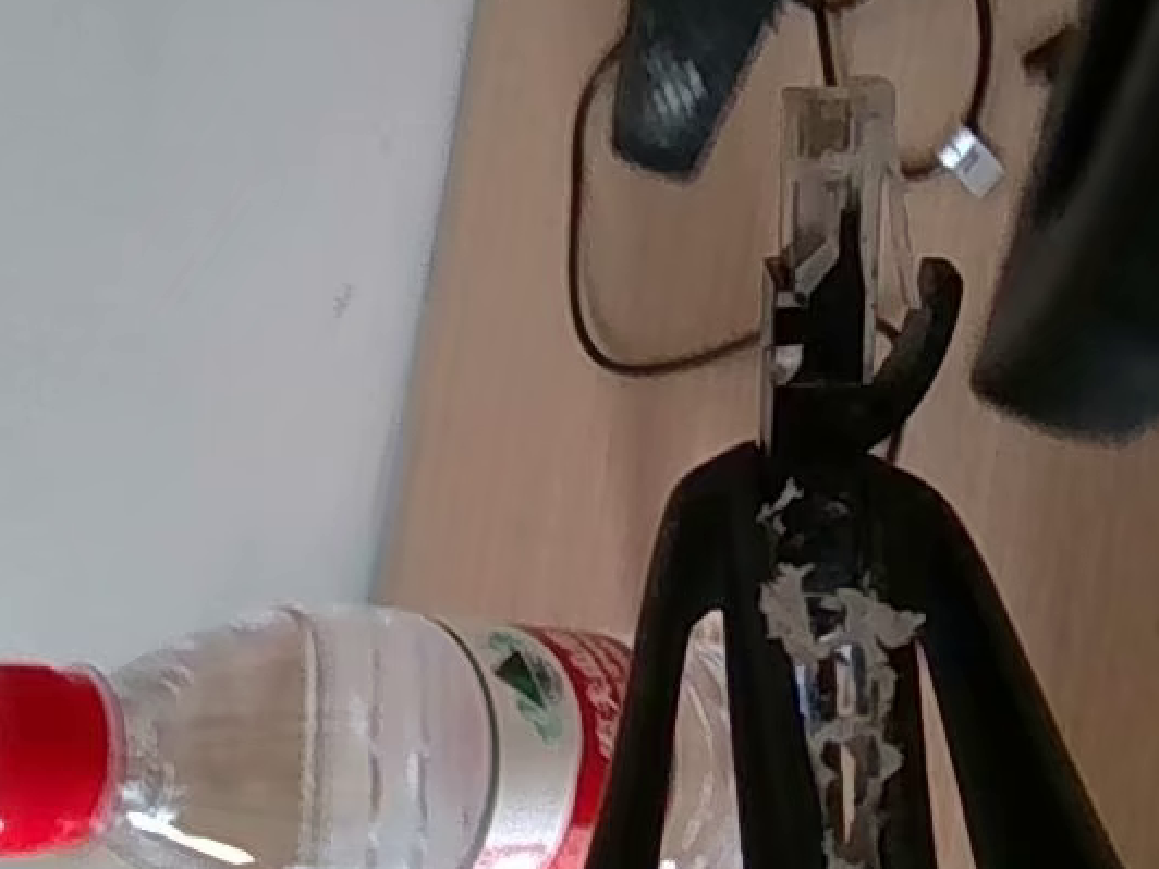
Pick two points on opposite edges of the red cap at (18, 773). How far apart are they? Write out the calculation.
Actual size ≈ 3.2 cm
Edges: (18, 665), (18, 854)
Size in pixels = 854 - 665 = 189 px
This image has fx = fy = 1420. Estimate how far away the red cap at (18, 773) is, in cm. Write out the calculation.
Distance from the camera = focal length · actual size / size in pixels = 1420 · 3.2 / 189 = 24.0 cm
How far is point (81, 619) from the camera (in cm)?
44.7
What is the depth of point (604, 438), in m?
0.457
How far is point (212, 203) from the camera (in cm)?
46.5
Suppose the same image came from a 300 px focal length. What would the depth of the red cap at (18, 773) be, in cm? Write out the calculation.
Distance from the camera = focal length · actual size / size in pixels = 300 · 3.2 / 189 = 5.1 cm
